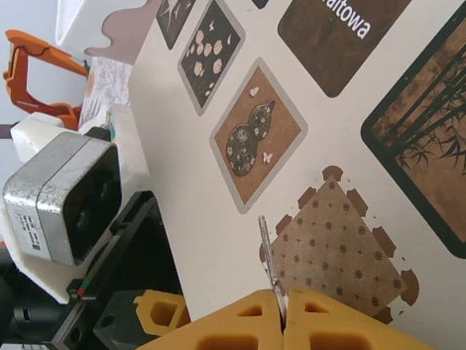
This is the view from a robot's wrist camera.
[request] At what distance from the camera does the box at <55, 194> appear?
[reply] Depth: 13.8 cm.
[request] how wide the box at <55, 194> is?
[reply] Looks like 4.7 cm.
